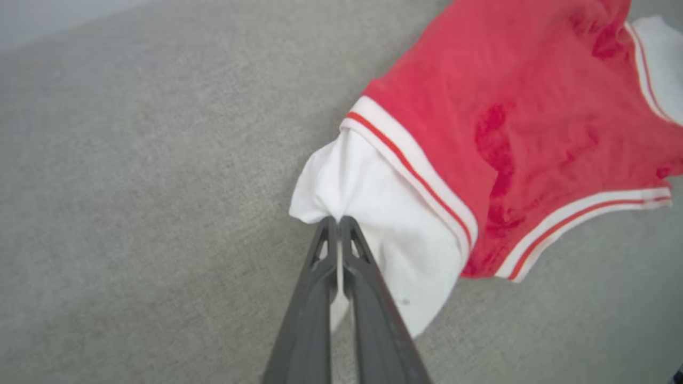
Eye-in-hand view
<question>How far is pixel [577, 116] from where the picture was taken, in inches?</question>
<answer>The camera is 7.5 inches from pixel [577, 116].</answer>
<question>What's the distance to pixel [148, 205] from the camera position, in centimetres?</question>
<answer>I'd say 15.5 centimetres.</answer>
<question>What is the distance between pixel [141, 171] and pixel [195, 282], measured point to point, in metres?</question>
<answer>Estimated: 0.080 metres.</answer>
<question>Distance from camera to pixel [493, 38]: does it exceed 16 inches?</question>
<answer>No</answer>
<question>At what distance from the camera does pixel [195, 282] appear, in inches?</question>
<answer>Maybe 5.6 inches.</answer>
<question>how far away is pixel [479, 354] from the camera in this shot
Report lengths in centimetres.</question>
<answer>Its depth is about 14.8 centimetres.</answer>
